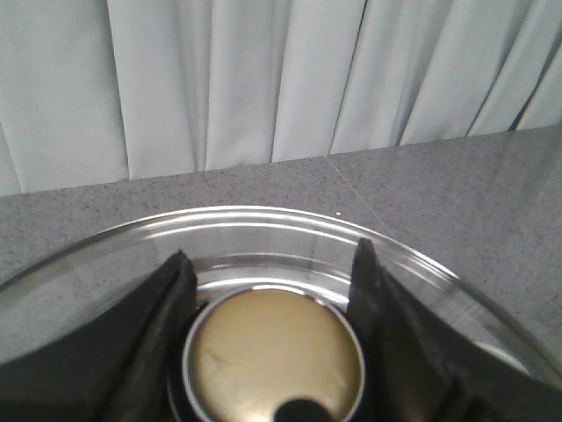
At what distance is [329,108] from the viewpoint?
0.58 m

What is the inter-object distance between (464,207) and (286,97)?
273 mm

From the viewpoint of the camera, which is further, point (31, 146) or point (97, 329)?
point (31, 146)

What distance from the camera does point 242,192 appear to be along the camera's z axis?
1.767 ft

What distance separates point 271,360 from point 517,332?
11.2 cm

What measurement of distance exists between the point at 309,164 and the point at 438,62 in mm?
226

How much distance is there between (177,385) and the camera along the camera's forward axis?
8.8 cm

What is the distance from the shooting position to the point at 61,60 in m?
0.41

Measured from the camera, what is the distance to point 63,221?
46.0 centimetres

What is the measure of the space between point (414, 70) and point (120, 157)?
1.333ft

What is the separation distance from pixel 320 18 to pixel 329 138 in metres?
0.17

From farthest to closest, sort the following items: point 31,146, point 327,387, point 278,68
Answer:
point 278,68 → point 31,146 → point 327,387

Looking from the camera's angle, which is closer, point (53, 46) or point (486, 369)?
point (486, 369)

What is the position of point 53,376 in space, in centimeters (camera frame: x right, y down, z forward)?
(-3.3, 2.7, 6.3)

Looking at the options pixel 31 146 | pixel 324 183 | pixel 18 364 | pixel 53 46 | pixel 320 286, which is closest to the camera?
pixel 18 364

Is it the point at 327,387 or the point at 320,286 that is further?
the point at 320,286

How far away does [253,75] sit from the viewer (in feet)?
1.68

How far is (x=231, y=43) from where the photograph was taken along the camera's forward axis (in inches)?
18.59

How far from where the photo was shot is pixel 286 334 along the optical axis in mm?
95

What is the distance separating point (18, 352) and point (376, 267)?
32.8cm

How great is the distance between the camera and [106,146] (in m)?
0.49

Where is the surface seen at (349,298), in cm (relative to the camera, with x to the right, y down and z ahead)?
(2.0, 3.1, 12.4)

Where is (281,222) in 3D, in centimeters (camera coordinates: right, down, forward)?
(0.0, 1.5, 20.5)
